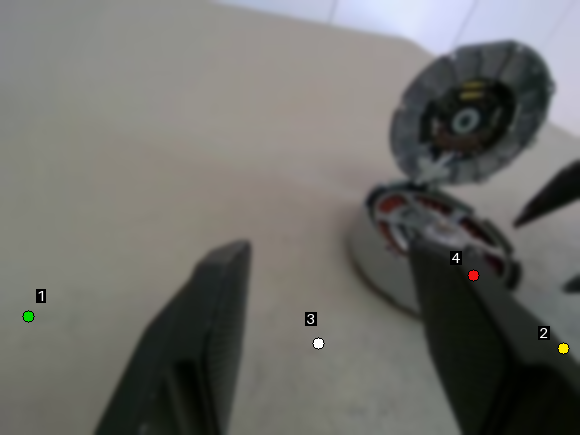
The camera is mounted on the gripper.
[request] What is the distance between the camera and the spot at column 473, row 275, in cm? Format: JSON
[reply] {"estimate_cm": 7.5}
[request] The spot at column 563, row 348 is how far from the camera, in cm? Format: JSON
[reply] {"estimate_cm": 6.0}
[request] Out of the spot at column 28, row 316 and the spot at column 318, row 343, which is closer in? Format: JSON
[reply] {"estimate": "spot at column 28, row 316"}
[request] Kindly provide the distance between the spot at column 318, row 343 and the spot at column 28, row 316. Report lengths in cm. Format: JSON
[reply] {"estimate_cm": 12.1}
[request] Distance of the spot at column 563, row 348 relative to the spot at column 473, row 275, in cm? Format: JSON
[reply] {"estimate_cm": 1.9}
